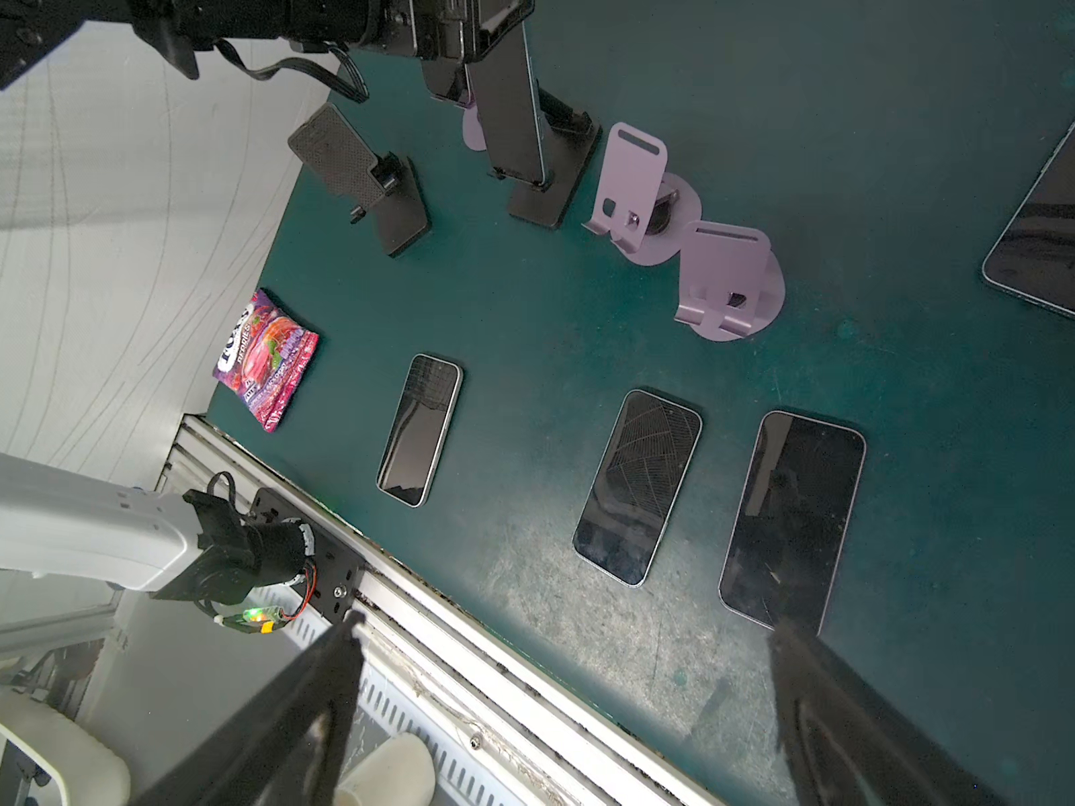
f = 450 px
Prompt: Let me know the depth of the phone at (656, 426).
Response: approx. 39.0 cm

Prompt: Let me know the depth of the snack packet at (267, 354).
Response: approx. 58.4 cm

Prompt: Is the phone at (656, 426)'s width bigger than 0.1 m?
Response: no

